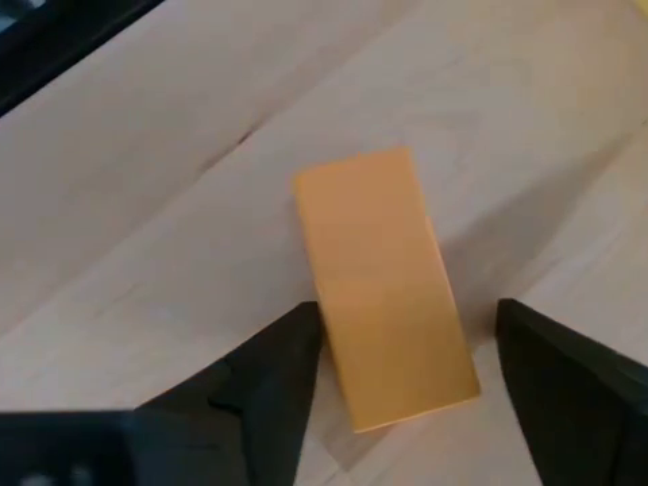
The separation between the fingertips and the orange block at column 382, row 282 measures 1.8 centimeters.
